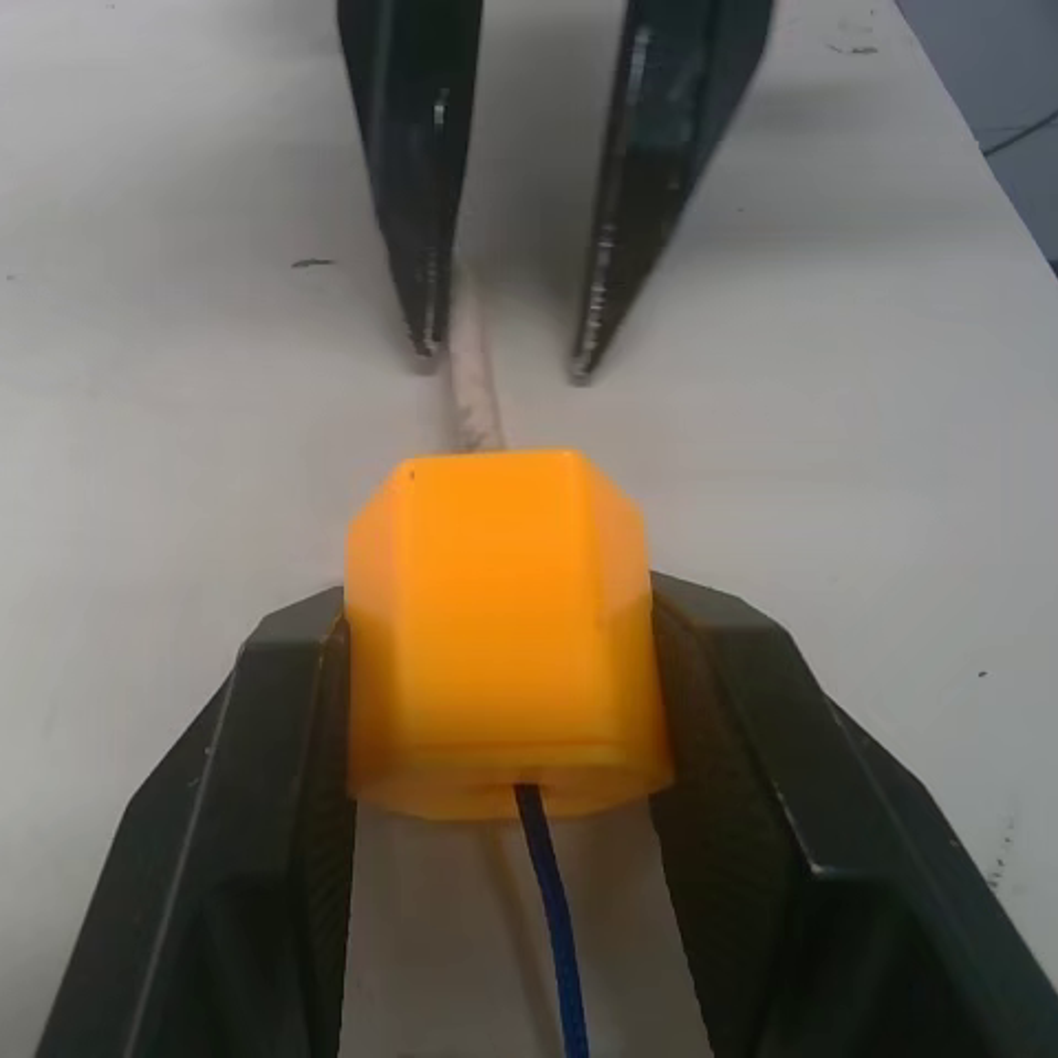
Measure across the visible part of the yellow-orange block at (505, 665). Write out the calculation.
Real span ≈ 3.5 cm
Edges: (495, 455), (513, 814)
Apparent span = √((513 − 495)² + (814 − 455)²) = 359 px
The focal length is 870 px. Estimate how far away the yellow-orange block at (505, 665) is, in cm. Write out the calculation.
Distance = focal length × real span ÷ apparent span = 870 × 3.5 ÷ 359 = 8.5 cm
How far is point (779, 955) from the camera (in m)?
0.061
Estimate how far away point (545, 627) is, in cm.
7.7
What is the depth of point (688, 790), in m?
0.076
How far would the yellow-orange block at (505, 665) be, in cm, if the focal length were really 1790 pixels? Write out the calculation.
Distance = focal length × real span ÷ apparent span = 1790 × 3.5 ÷ 359 = 17.5 cm
